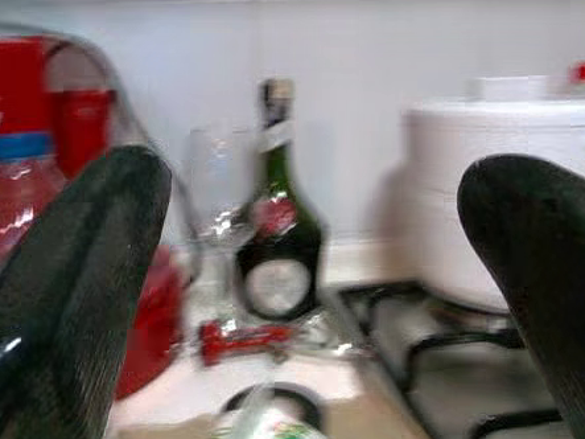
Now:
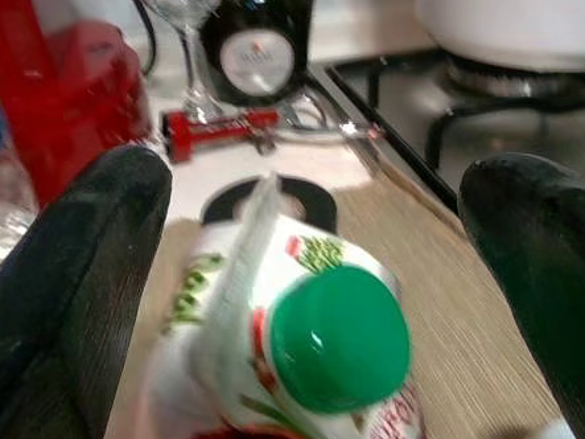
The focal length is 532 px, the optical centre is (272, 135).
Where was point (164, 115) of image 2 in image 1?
[201, 323]
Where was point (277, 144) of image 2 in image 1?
[291, 356]
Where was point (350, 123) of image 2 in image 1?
[350, 343]
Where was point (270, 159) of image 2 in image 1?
[283, 368]
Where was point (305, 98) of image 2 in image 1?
[317, 317]
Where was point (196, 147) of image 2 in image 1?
[224, 353]
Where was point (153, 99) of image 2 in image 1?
[195, 310]
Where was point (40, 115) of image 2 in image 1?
hidden
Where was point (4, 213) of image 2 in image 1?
hidden
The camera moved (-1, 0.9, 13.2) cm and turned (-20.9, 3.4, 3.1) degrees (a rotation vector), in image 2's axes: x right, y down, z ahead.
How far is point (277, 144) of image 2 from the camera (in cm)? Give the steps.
Match in image 1: (291, 356)
Lens distortion: small
With the camera's turn undone = (291, 356) rotated by (20.9, -3.4, -3.1) degrees = (265, 150)
Parallax in x = 265 - 277 = -12 px
Pixels from centre = 265 - 272 = -7 px
Depth = (focal length * move right - pixels from centre * move ahead) / parallax = (532 * (-1) - (-7) * 13.2) / (-12) = (-532 - (-92.4)) / (-12) = -439.6 / (-12) = 36.6 cm
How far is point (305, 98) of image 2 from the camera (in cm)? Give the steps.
Match in image 1: (317, 317)
Lens distortion: small
With the camera's turn undone = (317, 317) rotated by (20.9, -3.4, -3.1) degrees = (288, 114)
Parallax in x = 288 - 305 = -17 px
Pixels from centre = 288 - 272 = 16 px
Depth = (focal length * move right - pixels from centre * move ahead) / parallax = (532 * (-1) - 16 * 13.2) / (-17) = (-532 - 211.2) / (-17) = -743.2 / (-17) = 43.7 cm
